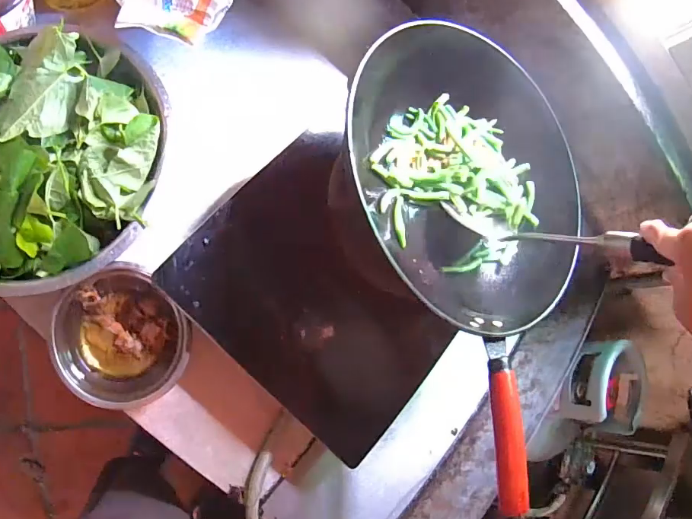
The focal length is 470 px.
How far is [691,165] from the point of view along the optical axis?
57.5cm

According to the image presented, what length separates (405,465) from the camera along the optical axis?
0.689m

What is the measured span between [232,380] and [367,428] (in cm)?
18.4

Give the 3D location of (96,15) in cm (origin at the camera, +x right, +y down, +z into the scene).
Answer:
(-35.2, -38.5, 56.5)

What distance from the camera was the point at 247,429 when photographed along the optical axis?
22.49 inches

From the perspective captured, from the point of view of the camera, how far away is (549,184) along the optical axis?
59.4cm

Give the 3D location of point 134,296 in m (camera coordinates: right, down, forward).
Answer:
(-0.254, 0.041, 0.524)

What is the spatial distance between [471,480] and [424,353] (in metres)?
0.217

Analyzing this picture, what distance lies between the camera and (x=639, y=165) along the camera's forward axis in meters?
0.621

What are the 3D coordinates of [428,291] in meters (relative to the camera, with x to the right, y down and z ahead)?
(0.091, 0.034, 0.506)

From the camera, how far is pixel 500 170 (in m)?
0.574

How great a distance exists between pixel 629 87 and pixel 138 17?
25.65 inches

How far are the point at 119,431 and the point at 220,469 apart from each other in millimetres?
703

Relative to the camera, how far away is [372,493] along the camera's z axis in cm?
65.5

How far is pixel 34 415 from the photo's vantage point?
1.005 metres

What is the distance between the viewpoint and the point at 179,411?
1.769ft
